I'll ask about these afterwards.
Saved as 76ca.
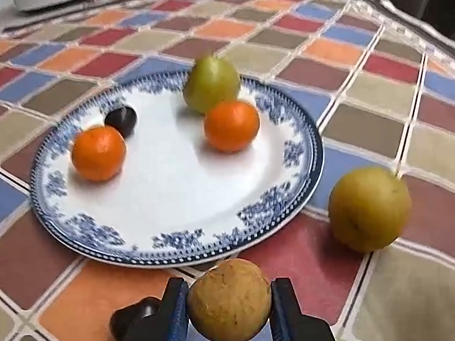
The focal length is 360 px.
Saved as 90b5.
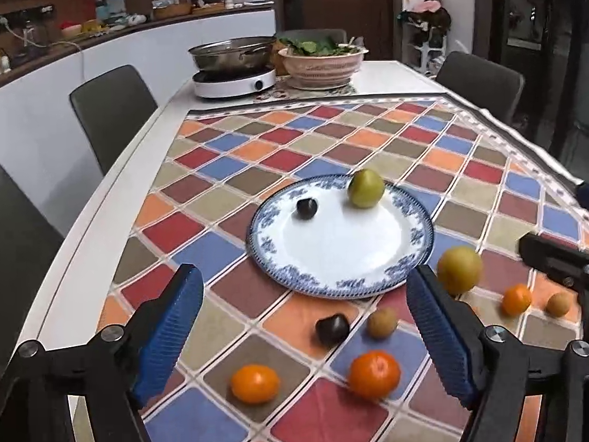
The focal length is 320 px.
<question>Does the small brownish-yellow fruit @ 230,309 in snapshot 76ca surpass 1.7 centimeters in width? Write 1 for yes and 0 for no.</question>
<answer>1</answer>
